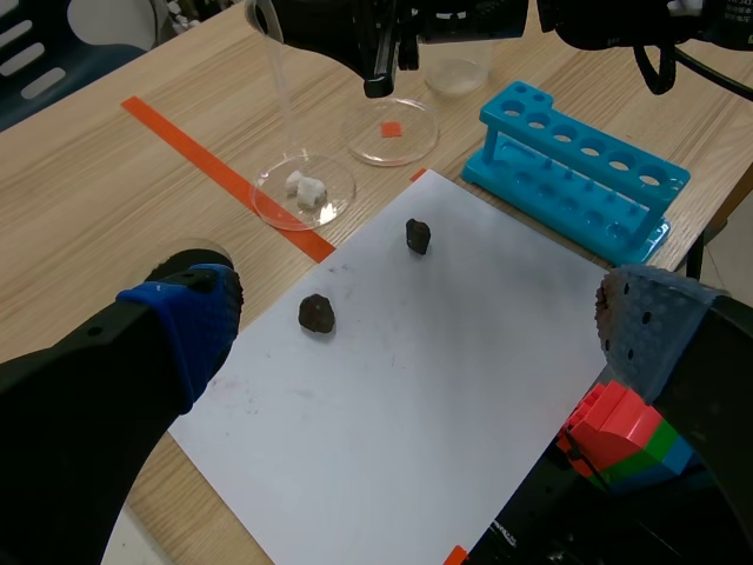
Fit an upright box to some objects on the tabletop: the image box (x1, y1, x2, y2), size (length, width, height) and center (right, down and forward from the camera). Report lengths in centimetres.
- blue test tube rack: [462, 81, 691, 266], [15.7, 8.2, 7.6], [15.7, -8.9, 35.9] cm

